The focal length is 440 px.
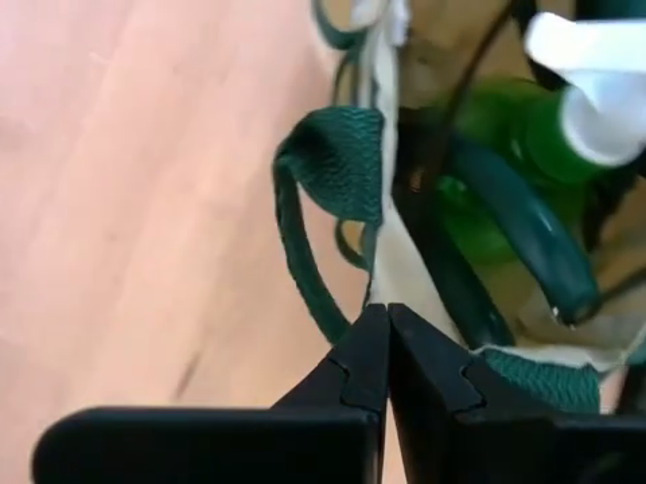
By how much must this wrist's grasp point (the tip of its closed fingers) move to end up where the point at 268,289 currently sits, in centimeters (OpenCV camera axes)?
(-4.4, 0.5, 12.6)

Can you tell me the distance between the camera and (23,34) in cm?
23.5

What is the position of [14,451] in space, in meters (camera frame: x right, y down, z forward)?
(-0.154, 0.105, 0.222)

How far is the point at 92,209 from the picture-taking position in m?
0.23

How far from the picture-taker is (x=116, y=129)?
235 millimetres

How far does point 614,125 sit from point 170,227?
0.659ft

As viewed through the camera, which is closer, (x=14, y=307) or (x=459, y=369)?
(x=459, y=369)

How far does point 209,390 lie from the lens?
0.23 meters

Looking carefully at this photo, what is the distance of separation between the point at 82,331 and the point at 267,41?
0.600 feet

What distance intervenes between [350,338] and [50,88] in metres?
0.23

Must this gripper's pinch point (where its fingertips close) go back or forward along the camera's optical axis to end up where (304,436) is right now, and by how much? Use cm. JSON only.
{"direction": "back", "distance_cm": 7.4}

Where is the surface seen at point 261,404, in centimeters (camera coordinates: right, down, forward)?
(-3.2, 8.6, 23.1)

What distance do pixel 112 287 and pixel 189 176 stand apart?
7.0cm

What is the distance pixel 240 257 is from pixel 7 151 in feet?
0.43

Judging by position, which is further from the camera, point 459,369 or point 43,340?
point 43,340

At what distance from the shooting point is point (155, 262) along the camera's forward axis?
9.13 inches

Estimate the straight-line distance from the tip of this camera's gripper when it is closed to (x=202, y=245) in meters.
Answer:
0.15

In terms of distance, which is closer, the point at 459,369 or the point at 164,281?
the point at 459,369

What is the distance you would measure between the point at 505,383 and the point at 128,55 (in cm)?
24.9

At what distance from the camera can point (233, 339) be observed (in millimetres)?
232

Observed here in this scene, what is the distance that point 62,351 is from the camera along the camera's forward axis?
22.6cm

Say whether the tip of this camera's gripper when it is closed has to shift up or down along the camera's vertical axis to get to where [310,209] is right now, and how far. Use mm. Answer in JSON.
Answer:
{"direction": "up", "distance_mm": 38}

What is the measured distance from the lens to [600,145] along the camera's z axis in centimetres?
13.1

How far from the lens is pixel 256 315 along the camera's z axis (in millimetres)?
233

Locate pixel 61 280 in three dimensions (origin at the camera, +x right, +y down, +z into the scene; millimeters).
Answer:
(-134, 20, 228)
